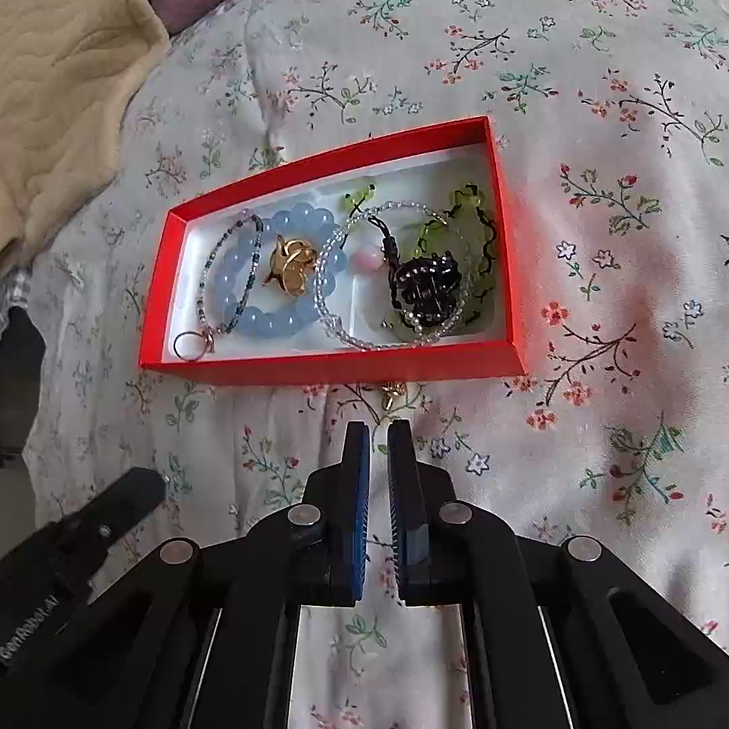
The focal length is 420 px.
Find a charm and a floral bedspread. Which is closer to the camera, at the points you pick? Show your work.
Charm: at (293, 259), depth ≈ 17.9 cm
Floral bedspread: at (697, 86), depth ≈ 14.9 cm
Comparison: 14.9 < 17.9
Closer: floral bedspread
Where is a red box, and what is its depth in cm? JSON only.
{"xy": [450, 359], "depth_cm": 14.1}
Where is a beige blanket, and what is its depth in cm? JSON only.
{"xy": [58, 98], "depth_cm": 38.4}
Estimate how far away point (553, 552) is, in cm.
7.1
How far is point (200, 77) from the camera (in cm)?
30.7
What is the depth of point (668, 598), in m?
0.107
